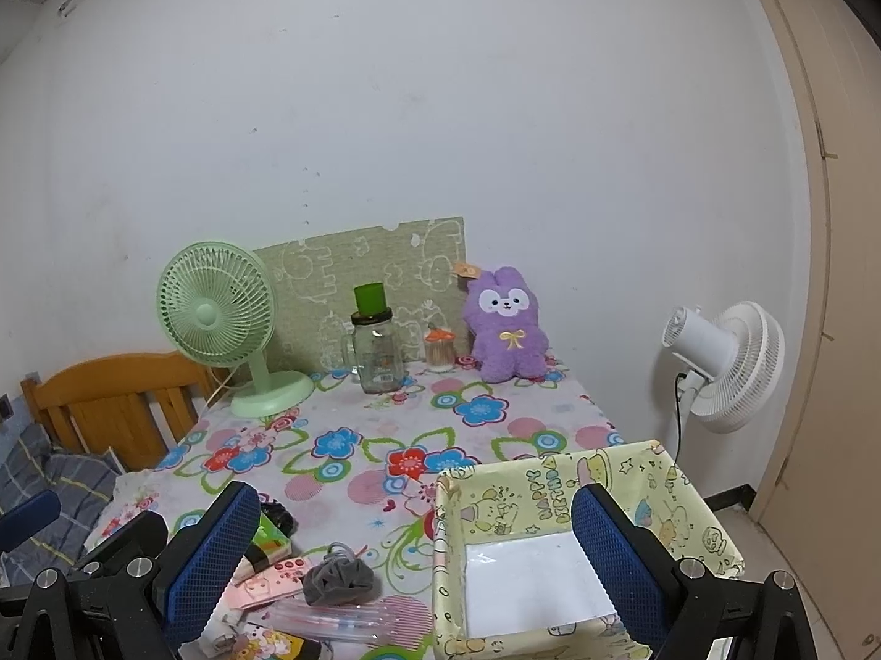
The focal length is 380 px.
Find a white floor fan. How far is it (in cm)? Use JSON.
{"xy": [734, 354], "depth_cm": 54.9}
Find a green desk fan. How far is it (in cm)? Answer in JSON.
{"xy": [217, 308], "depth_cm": 51.7}
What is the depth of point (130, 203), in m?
0.637
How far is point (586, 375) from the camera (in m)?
0.796
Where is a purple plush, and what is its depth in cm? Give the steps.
Position in the image: (502, 308)
Opposite edges: (473, 333), (537, 318)
Size in pixels = sqrt((537 - 473)**2 + (333 - 318)**2) = 66 px
Real size ~ 11.7 cm
Depth = focal length * real size / size in pixels = 380 * 11.7 / 66 = 67.4 cm
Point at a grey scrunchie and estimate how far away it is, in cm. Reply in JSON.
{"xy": [344, 577], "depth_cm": 26.6}
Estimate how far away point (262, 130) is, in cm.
59.7
